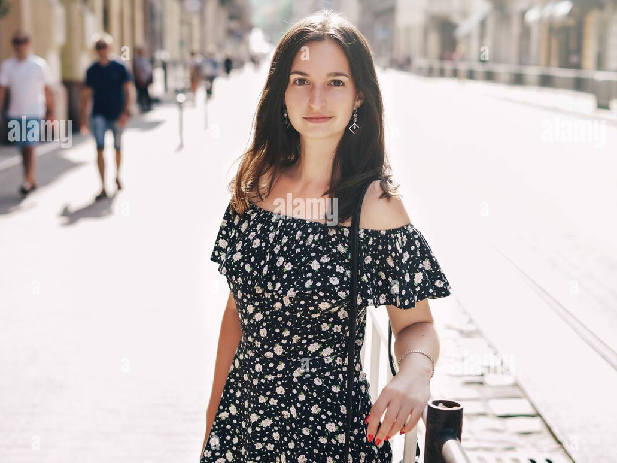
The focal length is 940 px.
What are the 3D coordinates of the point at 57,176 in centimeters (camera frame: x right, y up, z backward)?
(-370, 81, -1387)

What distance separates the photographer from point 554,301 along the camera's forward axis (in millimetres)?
7018

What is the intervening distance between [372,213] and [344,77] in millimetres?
320

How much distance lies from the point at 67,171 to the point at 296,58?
12903 millimetres

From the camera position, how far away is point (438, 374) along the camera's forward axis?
5380 mm

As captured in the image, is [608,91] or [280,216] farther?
[608,91]

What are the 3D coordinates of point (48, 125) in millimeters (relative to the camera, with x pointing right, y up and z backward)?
(-5129, 2091, -18609)

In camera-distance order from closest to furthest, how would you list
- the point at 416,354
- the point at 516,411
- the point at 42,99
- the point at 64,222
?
the point at 416,354 → the point at 516,411 → the point at 64,222 → the point at 42,99

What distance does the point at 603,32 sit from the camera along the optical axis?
37086 mm

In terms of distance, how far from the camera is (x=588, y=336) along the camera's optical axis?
6149 mm

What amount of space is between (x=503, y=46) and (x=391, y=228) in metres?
52.6

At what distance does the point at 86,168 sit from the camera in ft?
48.7

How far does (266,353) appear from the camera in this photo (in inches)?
84.0

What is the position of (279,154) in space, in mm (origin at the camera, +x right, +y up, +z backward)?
(-73, 193, -2355)

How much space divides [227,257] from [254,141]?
0.33m

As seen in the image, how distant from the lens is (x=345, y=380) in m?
2.10

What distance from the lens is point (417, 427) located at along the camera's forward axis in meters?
2.38

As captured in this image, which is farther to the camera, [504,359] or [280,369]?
[504,359]

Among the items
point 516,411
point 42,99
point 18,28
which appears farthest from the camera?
point 18,28

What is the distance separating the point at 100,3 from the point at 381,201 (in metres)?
24.5

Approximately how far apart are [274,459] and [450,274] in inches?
228

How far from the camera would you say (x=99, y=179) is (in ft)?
43.6

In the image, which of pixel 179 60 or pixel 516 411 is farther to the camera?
pixel 179 60
